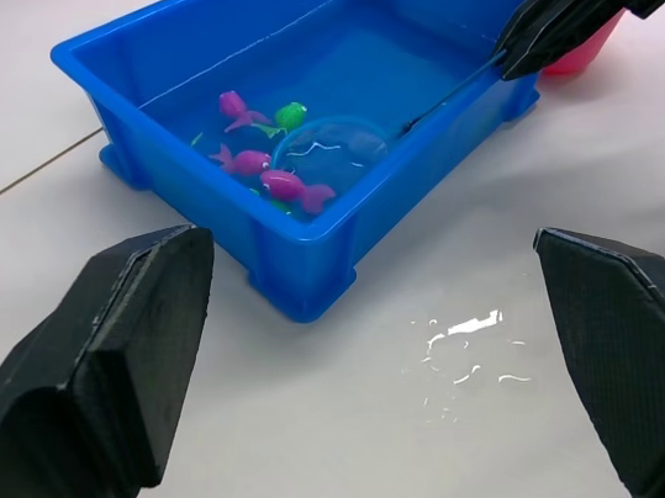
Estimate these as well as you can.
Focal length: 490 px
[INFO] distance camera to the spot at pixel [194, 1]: 30.5 centimeters
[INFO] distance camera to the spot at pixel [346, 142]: 32.6 centimeters
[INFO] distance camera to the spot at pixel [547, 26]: 24.8 centimeters
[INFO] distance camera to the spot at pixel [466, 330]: 27.5 centimeters
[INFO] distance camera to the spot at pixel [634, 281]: 6.7 centimeters
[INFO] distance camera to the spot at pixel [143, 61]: 30.3 centimeters
